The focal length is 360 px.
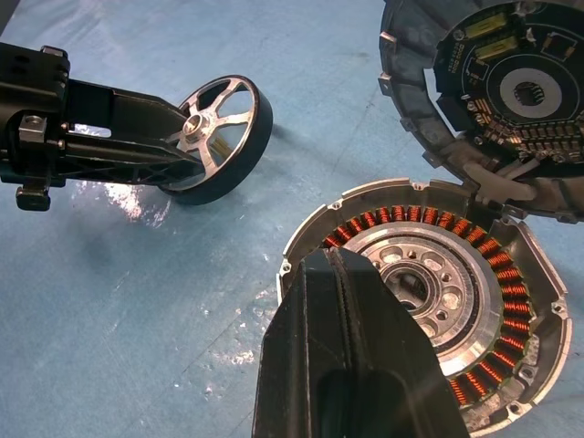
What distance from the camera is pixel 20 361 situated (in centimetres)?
18.9

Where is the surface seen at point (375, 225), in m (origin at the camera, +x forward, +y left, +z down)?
(0.152, -0.037, 0.003)

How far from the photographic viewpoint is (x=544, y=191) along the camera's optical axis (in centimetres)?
11.4

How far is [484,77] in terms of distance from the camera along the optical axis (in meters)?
0.105

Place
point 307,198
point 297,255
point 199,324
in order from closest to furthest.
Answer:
point 297,255, point 199,324, point 307,198

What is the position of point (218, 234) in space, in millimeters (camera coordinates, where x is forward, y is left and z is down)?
(203, 39, 9)

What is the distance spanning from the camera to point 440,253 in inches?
5.32

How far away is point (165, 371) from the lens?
6.56 inches

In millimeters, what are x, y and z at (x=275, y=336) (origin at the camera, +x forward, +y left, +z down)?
(70, 2, 23)

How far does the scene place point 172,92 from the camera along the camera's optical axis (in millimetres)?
296

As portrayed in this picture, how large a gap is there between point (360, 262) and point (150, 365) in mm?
131

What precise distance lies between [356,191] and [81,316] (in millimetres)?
161

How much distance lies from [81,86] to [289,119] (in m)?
0.125

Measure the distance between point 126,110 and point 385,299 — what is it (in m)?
0.196

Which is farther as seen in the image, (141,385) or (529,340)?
(141,385)

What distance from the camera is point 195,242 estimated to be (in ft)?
0.671

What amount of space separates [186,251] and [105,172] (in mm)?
58

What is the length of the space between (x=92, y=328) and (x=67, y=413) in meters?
0.040

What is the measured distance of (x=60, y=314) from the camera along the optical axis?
20.0cm

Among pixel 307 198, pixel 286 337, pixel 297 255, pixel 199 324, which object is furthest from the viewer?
pixel 307 198

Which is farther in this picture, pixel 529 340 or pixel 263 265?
pixel 263 265

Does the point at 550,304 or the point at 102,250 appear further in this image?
the point at 102,250

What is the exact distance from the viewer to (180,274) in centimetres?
19.5
